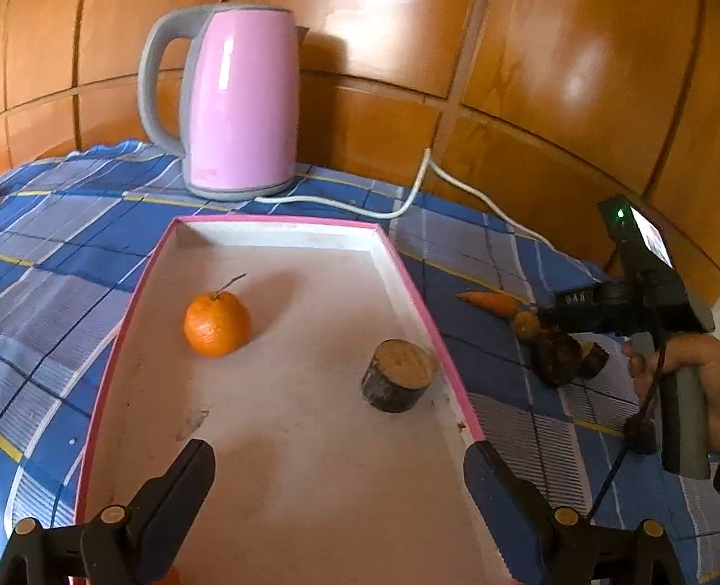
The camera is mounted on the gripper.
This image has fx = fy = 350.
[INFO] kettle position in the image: (235, 101)
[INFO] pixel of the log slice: (398, 375)
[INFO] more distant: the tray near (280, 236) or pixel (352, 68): pixel (352, 68)
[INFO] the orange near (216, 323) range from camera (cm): 18
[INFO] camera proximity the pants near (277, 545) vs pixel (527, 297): Not in the image
